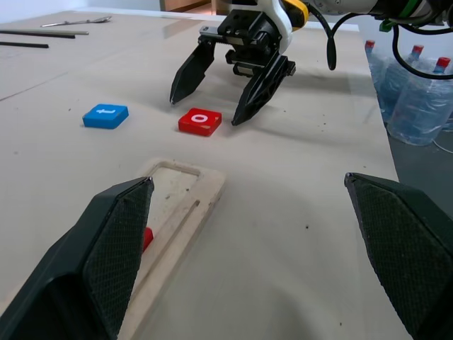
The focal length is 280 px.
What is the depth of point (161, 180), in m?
0.19
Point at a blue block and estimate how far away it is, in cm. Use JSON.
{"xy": [104, 116], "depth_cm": 24.2}
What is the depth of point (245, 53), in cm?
26.3
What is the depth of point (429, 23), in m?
0.29
